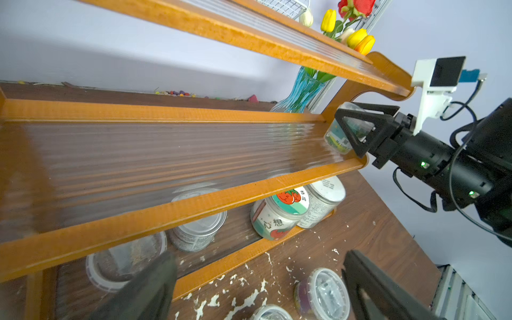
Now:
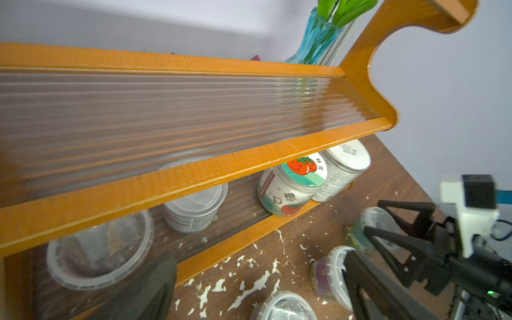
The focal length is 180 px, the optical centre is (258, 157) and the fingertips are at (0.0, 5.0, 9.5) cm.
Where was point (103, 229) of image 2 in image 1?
[129, 243]
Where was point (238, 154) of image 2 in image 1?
[239, 188]
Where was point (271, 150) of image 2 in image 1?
[264, 185]
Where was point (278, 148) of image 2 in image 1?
[269, 184]
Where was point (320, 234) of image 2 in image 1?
[304, 258]
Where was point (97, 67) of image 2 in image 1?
[137, 119]
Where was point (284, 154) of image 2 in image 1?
[274, 188]
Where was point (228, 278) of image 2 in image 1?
[222, 295]
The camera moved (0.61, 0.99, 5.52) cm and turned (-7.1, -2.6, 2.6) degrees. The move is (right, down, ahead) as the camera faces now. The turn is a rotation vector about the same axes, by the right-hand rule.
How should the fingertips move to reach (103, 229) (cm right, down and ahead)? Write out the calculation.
In image 1: (129, 243)
Lens distortion: small
Corrected for the turn = (129, 243) rotated by (7.1, 2.6, -2.6) degrees = (150, 220)
Shift in x = 150 - 103 = 47 px
Pixels from centre = 150 - 258 = -108 px
Depth = (focal length * move right - pixels from centre * move ahead) / shift = (180 * 0.61 - (-108) * 5.52) / 47 = (109.8 - (-596.16)) / 47 = 705.96 / 47 = 15.0 cm
Right of the camera ~ -12.9 cm
Down from the camera ~ 5.6 cm
Offset = (right, down, depth) - fingertips = (-12.9, 5.6, 15.0) - (0.0, 5.0, 9.5) = (-12.9, 0.6, 5.5) cm
If I closed now, would that point be between the fingertips? no
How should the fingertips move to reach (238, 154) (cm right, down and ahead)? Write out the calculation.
In image 1: (239, 188)
Lens distortion: small, but non-square pixels can throw off triangulation
Estimated depth ~ 15.2 cm
Right of the camera = (x - centre x) * depth / focal length = (238 - 258) * 15.2 / 180 = -1.7 cm
Down from the camera = (y - centre y) * depth / focal length = (154 - 157) * 15.2 / 180 = -0.3 cm
Offset = (right, down, depth) - fingertips = (-1.7, -0.3, 15.2) - (0.0, 5.0, 9.5) = (-1.7, -5.3, 5.7) cm
If I closed now, would that point be between the fingertips? no
